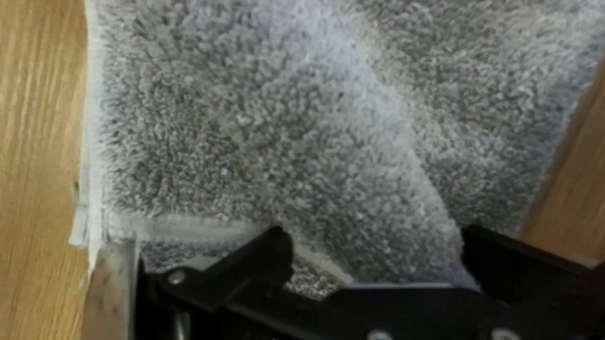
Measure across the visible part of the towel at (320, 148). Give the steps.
Real size ≈ 17.5 cm
Opposite edges: (83, 148), (556, 148)
Apparent size = 556 - 83 = 473 px
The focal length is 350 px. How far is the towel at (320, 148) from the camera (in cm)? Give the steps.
Depth = focal length · real size / apparent size = 350 · 17.5 / 473 = 12.9 cm
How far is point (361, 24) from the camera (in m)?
0.12
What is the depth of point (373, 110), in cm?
11.7
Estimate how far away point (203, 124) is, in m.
0.13
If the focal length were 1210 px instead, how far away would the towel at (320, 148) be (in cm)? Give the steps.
Depth = focal length · real size / apparent size = 1210 · 17.5 / 473 = 44.8 cm
